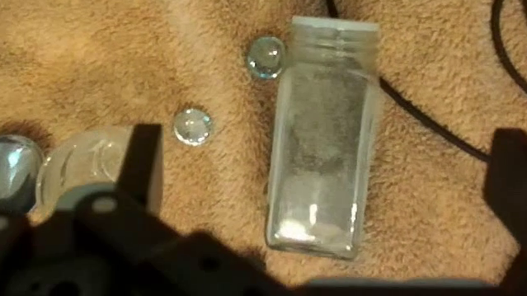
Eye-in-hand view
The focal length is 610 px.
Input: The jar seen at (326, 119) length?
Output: 4.2 in.
